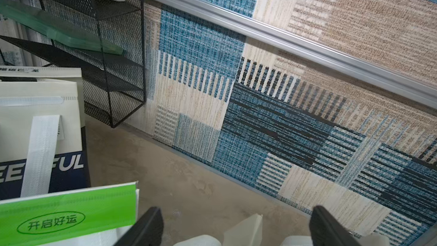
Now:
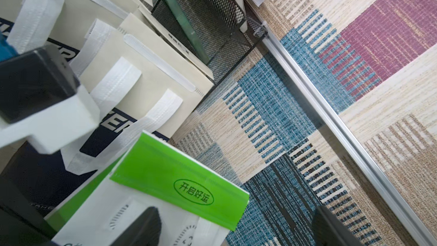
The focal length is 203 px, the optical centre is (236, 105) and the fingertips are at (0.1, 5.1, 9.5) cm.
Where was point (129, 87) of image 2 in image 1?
out of view
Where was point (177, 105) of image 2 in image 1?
[56, 123]
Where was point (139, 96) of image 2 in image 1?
[11, 140]
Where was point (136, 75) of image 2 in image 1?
out of view
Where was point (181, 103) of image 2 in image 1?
[59, 118]
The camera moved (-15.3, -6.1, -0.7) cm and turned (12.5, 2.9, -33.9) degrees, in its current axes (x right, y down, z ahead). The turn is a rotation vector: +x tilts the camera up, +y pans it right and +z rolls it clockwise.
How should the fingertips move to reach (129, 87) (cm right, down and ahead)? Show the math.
In image 1: out of view, so can't triangulate
Depth: about 21.3 cm
Right of the camera: about -11.2 cm
Down from the camera: about -1.7 cm
Offset = (right, down, depth) - fingertips = (-11.2, -1.7, 21.3) - (0.1, 5.1, 9.5) = (-11.3, -6.8, 11.8) cm
Between the fingers? no
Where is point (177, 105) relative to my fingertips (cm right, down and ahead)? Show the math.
In image 1: (56, 123)
Lens distortion: small
Without the rotation = (56, 123) rotated by (-12.5, -2.9, 33.9) degrees = (49, 56)
Parallax in x = 49 - 177 = -128 px
Pixels from centre = 49 - 236 = -187 px
Depth = (focal length * move right - pixels from centre * move ahead) / parallax = (203 * (-15.3) - (-187) * (-0.7)) / (-128) = (-3105.9 - 130.9) / (-128) = -3236.8 / (-128) = 25.3 cm
Right of the camera = (x - centre x) * depth / focal length = (177 - 236) * 25.3 / 203 = -7.4 cm
Down from the camera = (y - centre y) * depth / focal length = (105 - 105) * 25.3 / 203 = 0.0 cm
Offset = (right, down, depth) - fingertips = (-7.4, 0.0, 25.3) - (0.1, 5.1, 9.5) = (-7.5, -5.1, 15.8) cm
Between the fingers? no
